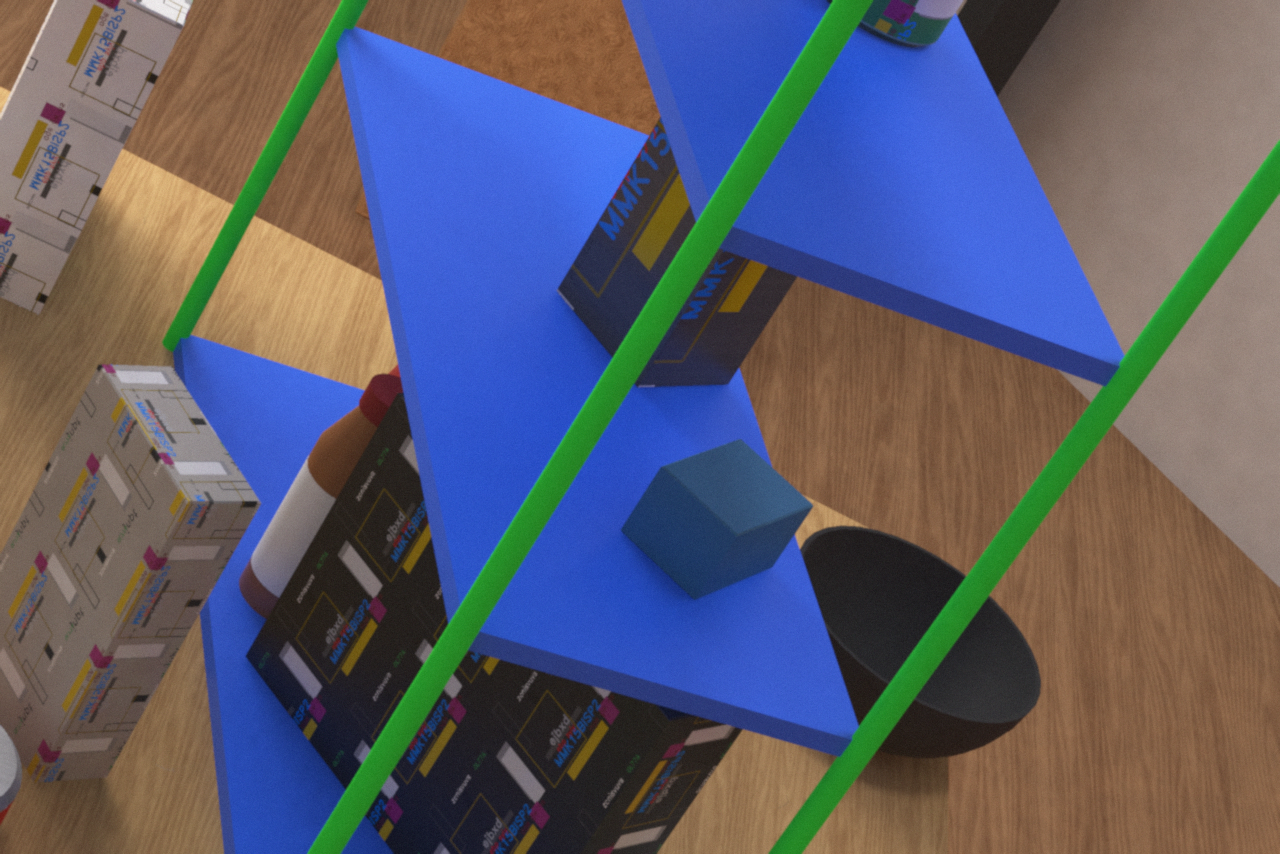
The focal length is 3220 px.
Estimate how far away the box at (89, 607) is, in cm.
147.8
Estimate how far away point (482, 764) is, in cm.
145.7
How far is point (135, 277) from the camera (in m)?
1.80
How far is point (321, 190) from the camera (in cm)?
388.1
